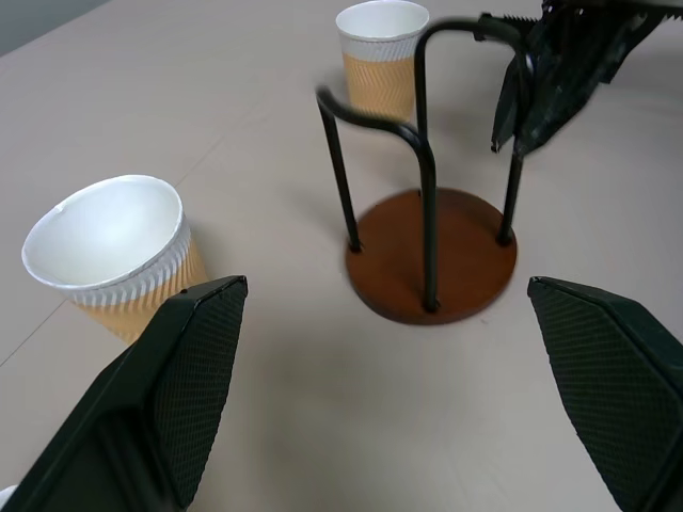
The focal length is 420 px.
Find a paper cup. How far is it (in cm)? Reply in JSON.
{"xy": [114, 248], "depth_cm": 22.7}
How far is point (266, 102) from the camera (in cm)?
40.8
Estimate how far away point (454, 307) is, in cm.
23.7
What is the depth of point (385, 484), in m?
0.194
